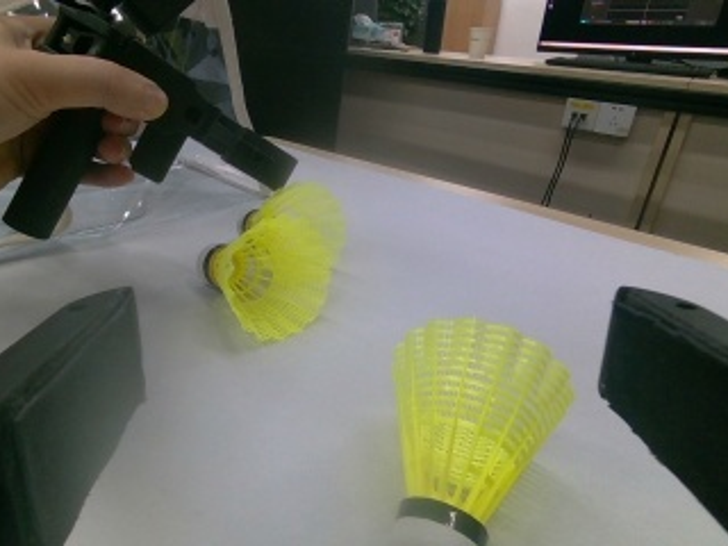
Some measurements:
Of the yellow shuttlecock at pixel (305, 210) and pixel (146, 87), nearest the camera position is pixel (146, 87).
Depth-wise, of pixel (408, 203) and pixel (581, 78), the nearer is pixel (408, 203).
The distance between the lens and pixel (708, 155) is 131.1 cm.
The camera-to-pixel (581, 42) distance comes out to 158.8 cm.
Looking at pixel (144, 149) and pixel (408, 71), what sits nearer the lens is pixel (144, 149).
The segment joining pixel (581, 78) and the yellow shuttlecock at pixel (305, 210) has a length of 136.0 cm.
